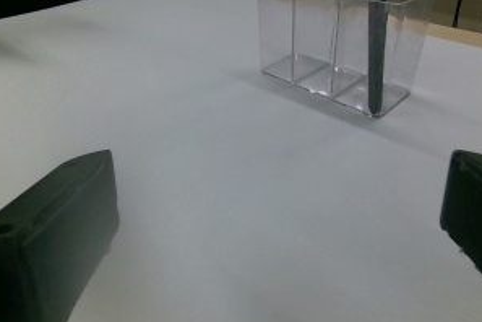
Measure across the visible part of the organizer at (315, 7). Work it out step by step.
Physical size ≈ 12.9 cm
Edges: (260, 24), (423, 40)
Apparent size = sqrt((423 - 260)^2 + (40 - 24)^2) = 164 px
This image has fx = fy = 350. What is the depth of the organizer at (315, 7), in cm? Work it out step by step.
Distance = focal length * physical size / apparent size = 350 * 12.9 / 164 = 27.5 cm
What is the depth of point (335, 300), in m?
0.153
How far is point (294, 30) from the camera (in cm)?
27.4
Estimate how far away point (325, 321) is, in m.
0.146
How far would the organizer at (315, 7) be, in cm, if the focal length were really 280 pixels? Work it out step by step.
Distance = focal length * physical size / apparent size = 280 * 12.9 / 164 = 22.0 cm
